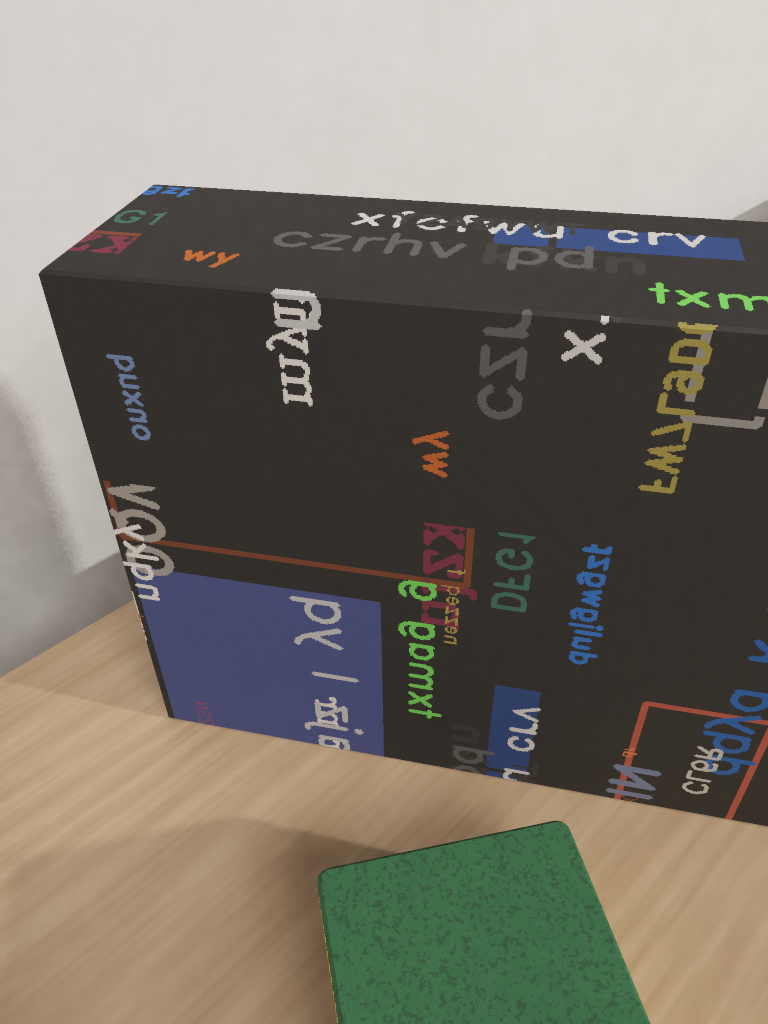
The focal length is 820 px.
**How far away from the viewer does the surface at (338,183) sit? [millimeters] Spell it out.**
three hundred eighty-six millimetres

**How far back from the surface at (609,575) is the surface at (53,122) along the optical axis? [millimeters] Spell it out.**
eighty-two millimetres

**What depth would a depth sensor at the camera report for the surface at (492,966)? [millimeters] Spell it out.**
one hundred eighty-seven millimetres

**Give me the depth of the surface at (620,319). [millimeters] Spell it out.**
one hundred sixty-one millimetres

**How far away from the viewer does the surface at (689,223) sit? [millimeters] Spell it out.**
one hundred ninety-nine millimetres

